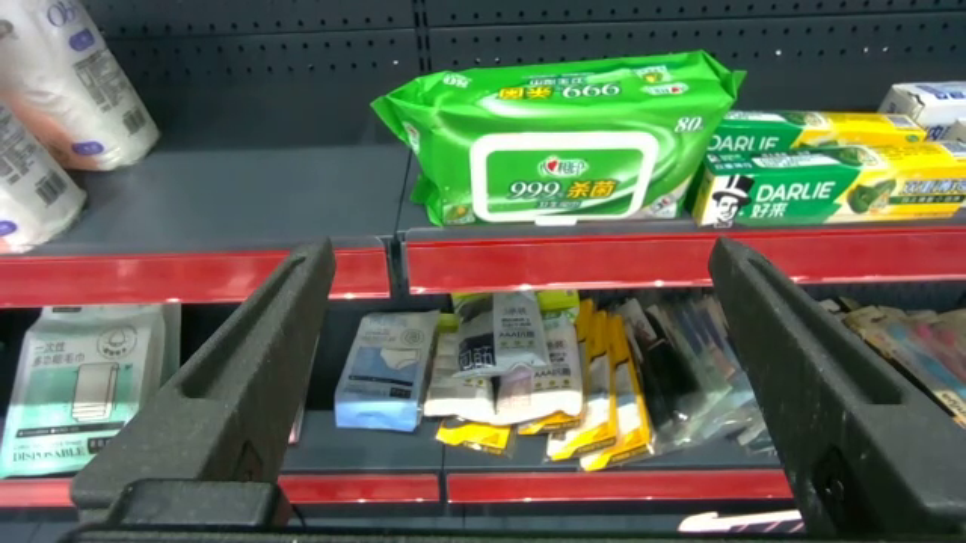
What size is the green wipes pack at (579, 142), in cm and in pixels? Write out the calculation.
Real span ~ 20.0 cm
Opposite edges: (415, 155), (713, 132)
Apparent span = sqrt((713 - 415)**2 + (155 - 132)**2) = 299 px
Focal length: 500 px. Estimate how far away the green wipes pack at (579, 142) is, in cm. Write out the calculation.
Depth = focal length * real span / apparent span = 500 * 20.0 / 299 = 33.4 cm
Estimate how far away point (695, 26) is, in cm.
56.4
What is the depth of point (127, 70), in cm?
57.0
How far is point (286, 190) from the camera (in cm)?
43.1
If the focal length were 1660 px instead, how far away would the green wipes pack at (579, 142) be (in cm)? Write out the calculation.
Depth = focal length * real span / apparent span = 1660 * 20.0 / 299 = 111.0 cm
